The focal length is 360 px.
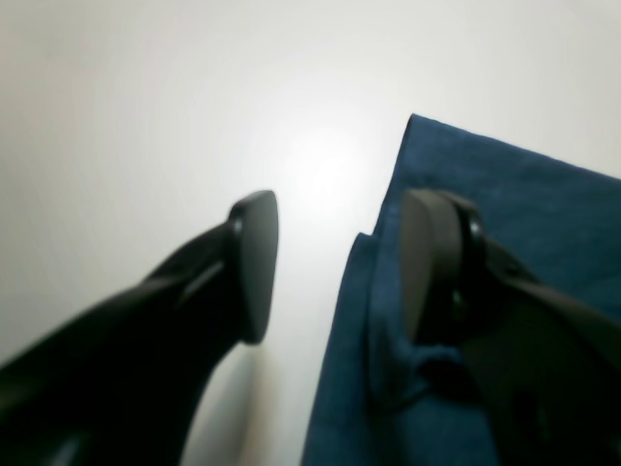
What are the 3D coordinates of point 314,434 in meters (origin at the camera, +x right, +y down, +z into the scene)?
(0.002, 0.083, 0.149)

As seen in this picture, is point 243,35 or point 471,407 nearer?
point 471,407

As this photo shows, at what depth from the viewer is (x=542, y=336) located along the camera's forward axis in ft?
0.204

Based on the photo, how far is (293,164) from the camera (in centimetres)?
19.8

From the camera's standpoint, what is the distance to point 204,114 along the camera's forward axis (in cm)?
21.2

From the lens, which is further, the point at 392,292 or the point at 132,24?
the point at 132,24

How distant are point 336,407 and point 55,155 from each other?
19.3cm

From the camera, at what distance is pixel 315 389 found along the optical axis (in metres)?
0.158

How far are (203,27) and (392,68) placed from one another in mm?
122

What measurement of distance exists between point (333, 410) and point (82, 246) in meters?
0.142

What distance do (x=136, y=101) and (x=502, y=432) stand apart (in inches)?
9.12

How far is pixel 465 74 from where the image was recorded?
218 mm

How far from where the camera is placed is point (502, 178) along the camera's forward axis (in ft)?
0.613

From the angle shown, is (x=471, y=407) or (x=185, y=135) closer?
(x=471, y=407)

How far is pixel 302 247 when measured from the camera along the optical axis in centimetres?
18.1

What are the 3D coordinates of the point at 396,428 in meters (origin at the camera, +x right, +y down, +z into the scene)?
(0.036, 0.082, 0.149)

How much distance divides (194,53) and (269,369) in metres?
0.189

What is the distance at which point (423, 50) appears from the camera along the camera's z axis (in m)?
0.225

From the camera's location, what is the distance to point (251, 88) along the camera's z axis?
0.218 metres

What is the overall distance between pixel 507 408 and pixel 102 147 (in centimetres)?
21.9

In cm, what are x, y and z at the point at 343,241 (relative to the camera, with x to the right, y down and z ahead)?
(1.7, 0.4, 18.1)
